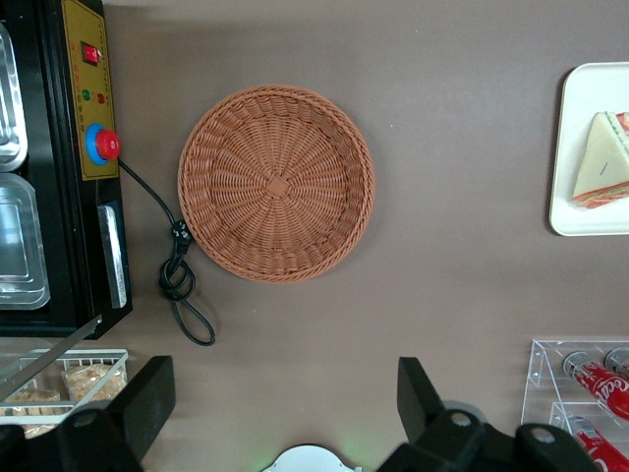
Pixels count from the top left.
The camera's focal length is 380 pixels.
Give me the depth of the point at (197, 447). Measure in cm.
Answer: It's roughly 73.0 centimetres from the lens.
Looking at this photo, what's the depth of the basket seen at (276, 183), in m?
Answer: Looks like 0.604 metres.
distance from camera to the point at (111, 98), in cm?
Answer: The depth is 58.1 centimetres.
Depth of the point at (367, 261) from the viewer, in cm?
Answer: Estimated at 64.5 centimetres.
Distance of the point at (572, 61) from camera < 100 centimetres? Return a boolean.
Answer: True
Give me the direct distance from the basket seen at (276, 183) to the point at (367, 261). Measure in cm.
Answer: Best guess: 19.8 centimetres.
